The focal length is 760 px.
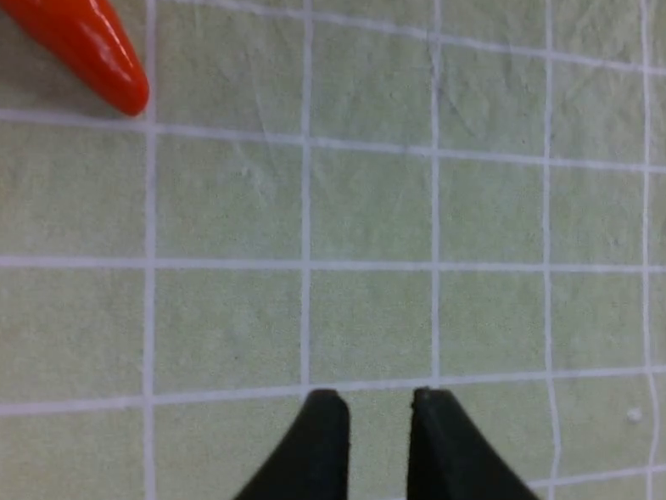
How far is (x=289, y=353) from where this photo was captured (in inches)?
9.44

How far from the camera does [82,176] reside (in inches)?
8.59

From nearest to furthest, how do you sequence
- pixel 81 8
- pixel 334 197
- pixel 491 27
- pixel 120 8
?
1. pixel 81 8
2. pixel 120 8
3. pixel 334 197
4. pixel 491 27

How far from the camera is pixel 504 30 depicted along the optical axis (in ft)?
0.904

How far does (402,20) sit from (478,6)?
0.104 feet

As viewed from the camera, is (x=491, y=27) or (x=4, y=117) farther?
(x=491, y=27)

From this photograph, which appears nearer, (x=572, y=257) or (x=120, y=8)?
(x=120, y=8)

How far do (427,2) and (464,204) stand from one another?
0.070 meters

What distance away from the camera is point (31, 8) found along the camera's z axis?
0.656 feet

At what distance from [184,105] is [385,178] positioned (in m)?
0.069

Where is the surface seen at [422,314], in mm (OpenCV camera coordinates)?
(30, 22, 259)

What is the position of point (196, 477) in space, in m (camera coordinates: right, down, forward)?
(-0.040, 0.067, 0.227)

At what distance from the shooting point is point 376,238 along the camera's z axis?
253 millimetres

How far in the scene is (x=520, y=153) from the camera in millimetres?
276

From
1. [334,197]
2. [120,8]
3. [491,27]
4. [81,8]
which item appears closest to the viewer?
[81,8]

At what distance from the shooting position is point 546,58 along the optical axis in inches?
11.11

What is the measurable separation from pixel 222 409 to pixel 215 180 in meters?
0.069

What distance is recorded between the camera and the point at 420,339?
0.258m

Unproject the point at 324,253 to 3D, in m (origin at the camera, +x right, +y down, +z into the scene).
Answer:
(-0.003, 0.001, 0.246)

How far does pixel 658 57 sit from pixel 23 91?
236 mm

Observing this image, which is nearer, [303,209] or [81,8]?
[81,8]

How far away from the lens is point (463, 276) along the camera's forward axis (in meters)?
0.266

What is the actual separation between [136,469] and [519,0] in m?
0.205
